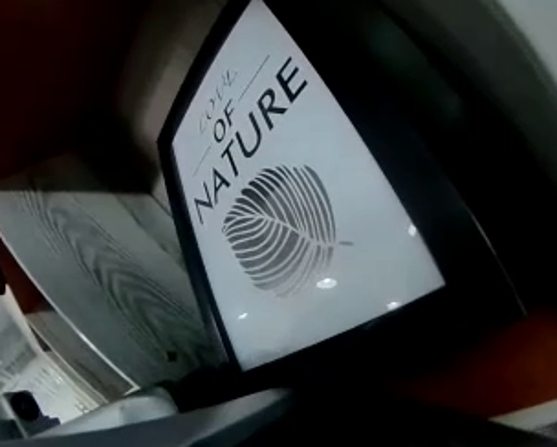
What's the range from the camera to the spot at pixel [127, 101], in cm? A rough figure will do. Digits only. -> 24
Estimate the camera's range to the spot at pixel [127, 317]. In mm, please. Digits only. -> 197
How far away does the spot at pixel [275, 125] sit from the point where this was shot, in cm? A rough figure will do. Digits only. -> 13
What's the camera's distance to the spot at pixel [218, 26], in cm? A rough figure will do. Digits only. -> 15
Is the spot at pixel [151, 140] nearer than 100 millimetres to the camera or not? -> no
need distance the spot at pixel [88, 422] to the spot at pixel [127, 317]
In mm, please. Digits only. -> 132
